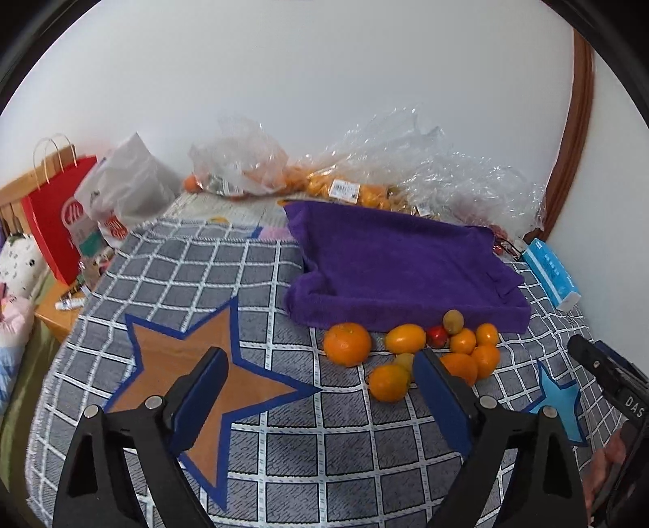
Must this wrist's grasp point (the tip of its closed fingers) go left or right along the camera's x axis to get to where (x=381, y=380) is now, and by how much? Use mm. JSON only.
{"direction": "right", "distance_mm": 49}

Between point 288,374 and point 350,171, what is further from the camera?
point 350,171

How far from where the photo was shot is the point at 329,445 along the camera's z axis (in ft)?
0.514

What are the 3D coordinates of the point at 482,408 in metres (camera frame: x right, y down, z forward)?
(0.054, 0.042, 0.062)

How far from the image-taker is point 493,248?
41.9 cm

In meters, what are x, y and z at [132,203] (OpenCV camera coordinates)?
(-0.387, -0.163, 0.389)

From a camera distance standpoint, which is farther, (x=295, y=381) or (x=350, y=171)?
(x=350, y=171)

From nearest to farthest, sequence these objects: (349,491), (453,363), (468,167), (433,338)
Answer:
(349,491)
(453,363)
(433,338)
(468,167)

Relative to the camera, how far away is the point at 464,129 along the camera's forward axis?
0.430 metres

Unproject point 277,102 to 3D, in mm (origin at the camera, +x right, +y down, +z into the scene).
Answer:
(-89, -370, 413)

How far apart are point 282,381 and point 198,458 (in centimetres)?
9.7

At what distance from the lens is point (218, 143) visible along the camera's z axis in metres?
0.299

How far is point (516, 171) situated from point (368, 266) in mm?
326

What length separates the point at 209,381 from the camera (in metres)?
0.085

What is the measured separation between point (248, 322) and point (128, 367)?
128 mm

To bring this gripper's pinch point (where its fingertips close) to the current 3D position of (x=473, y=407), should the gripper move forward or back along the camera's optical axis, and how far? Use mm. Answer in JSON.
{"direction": "back", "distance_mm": 67}

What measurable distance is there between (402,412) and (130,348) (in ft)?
0.837

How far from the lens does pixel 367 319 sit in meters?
0.235

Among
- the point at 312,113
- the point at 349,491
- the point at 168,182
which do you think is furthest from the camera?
the point at 168,182

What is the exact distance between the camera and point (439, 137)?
1.473ft

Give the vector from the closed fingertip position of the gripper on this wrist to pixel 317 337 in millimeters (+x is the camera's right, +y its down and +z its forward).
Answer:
(-3, 19, 108)

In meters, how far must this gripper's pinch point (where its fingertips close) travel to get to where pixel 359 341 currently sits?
0.084

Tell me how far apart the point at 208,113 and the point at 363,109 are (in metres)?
0.334

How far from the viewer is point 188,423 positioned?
0.064m

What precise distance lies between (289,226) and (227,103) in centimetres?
36.0

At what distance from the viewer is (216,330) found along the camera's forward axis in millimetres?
217
